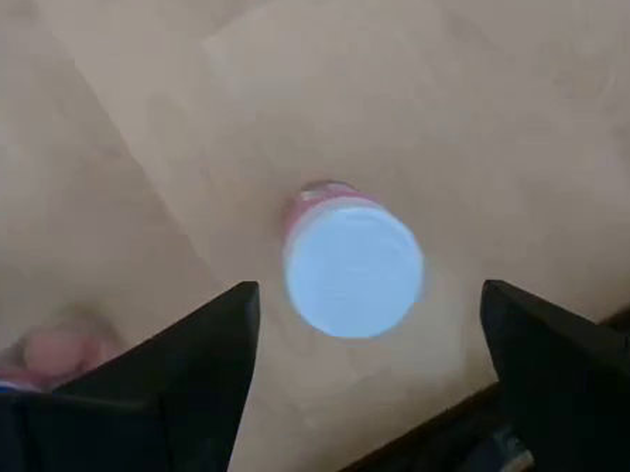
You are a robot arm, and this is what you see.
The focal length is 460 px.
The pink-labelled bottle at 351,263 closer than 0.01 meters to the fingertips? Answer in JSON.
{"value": false}

